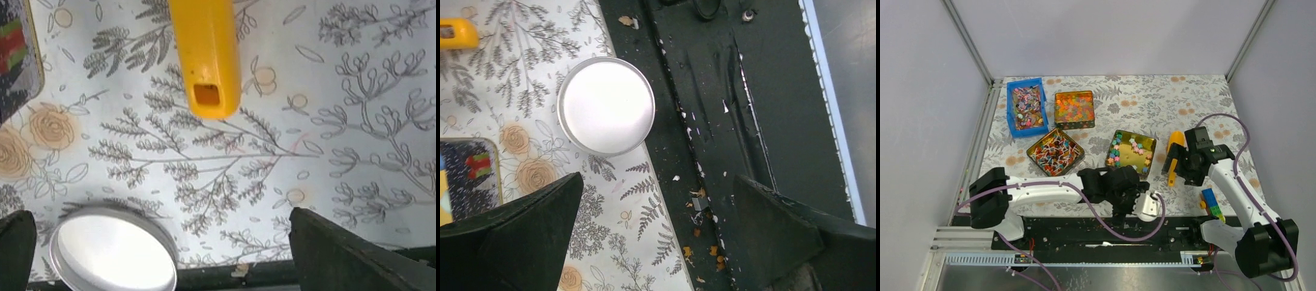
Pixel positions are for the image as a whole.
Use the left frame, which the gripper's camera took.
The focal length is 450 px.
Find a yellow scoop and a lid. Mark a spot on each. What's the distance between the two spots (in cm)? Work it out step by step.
Yellow scoop: at (199, 4), depth ≈ 16.4 cm
Lid: at (114, 258), depth ≈ 29.5 cm
Difference in the image plane ≈ 12.9 cm
Depth difference = 29.5 − 16.4 = 13.1 cm
Straight-line distance = √(difference in the image plane² + depth difference²) = √(12.9² + 13.1²) = 18.4 cm
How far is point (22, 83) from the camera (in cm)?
21.7
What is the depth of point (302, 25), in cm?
19.1
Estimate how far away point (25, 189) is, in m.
0.28
